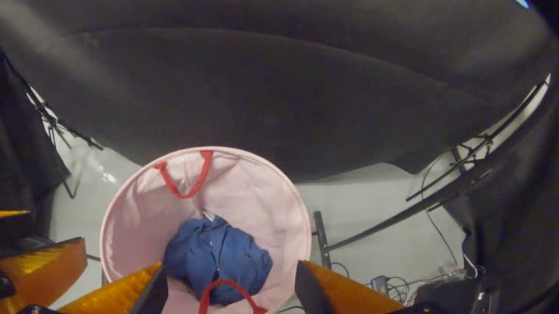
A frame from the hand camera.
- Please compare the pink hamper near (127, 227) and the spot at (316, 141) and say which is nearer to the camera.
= pink hamper near (127, 227)
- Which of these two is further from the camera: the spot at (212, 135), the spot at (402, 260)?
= spot at (402, 260)
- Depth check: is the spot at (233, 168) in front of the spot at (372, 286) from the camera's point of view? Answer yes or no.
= Yes
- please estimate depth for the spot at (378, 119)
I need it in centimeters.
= 54.9
